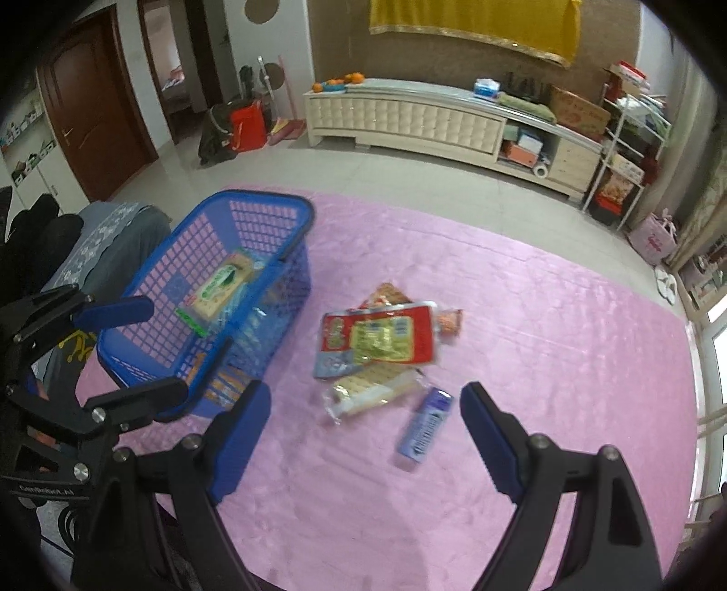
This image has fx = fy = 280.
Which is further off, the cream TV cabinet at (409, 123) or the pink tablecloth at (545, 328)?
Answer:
The cream TV cabinet
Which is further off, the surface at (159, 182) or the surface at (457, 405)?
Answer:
The surface at (159, 182)
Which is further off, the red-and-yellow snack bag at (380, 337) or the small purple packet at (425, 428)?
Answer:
The red-and-yellow snack bag
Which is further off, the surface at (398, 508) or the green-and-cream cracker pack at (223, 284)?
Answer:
The green-and-cream cracker pack at (223, 284)
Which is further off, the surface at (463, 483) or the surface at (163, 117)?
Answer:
The surface at (163, 117)
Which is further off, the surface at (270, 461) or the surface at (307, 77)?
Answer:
The surface at (307, 77)
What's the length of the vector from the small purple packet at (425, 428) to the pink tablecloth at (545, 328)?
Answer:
9.0 inches
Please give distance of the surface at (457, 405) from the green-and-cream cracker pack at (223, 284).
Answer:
12.6 inches
